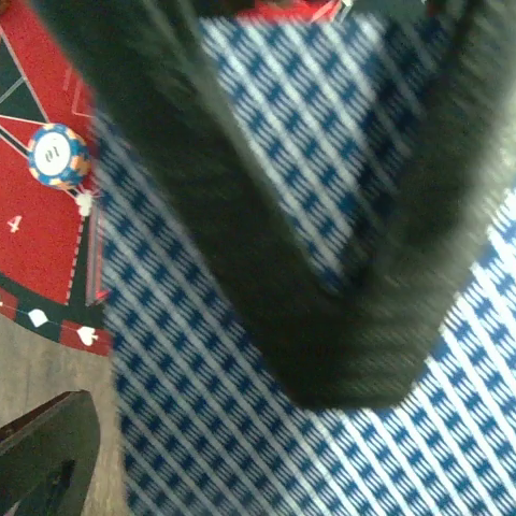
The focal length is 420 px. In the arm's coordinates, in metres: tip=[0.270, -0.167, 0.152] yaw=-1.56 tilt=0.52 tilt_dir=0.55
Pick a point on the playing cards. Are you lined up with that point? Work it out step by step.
Playing cards: pixel (496, 419)
Going straight down, the gripper lands at: (287, 415)
Gap right in the image ≈ 0.037 m
Gap up in the image ≈ 0.015 m
Image right, in the arm's axes = (cos(yaw), sin(yaw)) = (cos(-1.56), sin(-1.56)) = (0.011, -1.000)
Image up, in the arm's axes = (-sin(yaw), cos(yaw)) = (1.000, 0.011)
Move = gap right × image right + gap up × image up = 0.037 × (0.011, -1.000) + 0.015 × (1.000, 0.011) = (0.015, -0.037) m
Goal = tip + move = (0.270, -0.167) + (0.015, -0.037) = (0.285, -0.204) m
Length of the move = √(0.015² + (-0.037)²) = 0.040 m
Lined up (within 0.02 m)? 0.040 ≥ 0.02, so no
